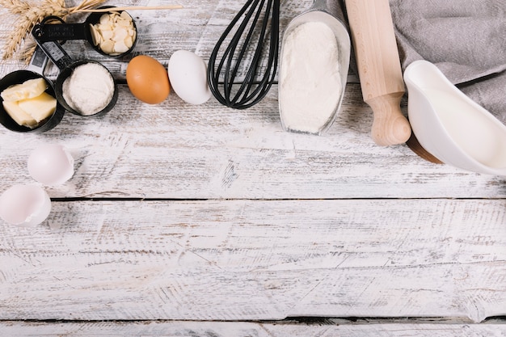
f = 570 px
Input: How wide is the white egg at (188, 77), for grasping purposes? [centimeters] Number only.
Output: 4.0
Input: Planning a pinch grasp on the scoop filled with flour at (313, 73): how wide is it? [centimeters] Number only.
Output: 6.9
Input: Distance of the brown egg at (148, 79) from the lens? [centimeters] Number only.
Output: 59.0
Input: What width must the gripper clear to close on the brown egg at (148, 79)? [centimeters] Number only.
Output: 4.3
Input: In the real world, how long is the black measuring cup at (81, 31)? [centimeters] Number only.
Output: 10.9
Input: I want to know how far the white egg at (188, 77) is from the camera. [centimeters] Number only.
Output: 59.3
